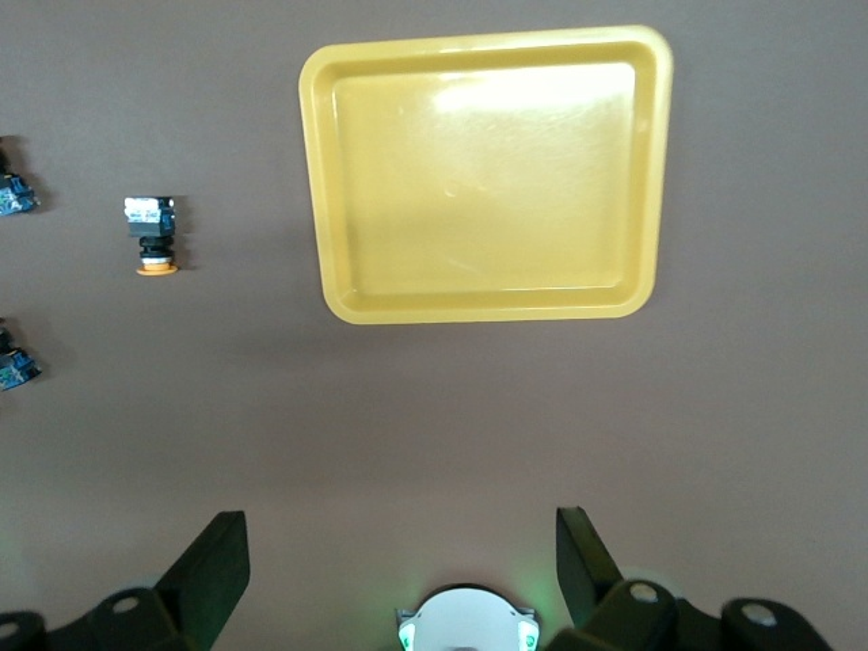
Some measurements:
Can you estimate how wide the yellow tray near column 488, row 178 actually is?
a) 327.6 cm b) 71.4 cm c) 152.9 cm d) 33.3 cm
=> d
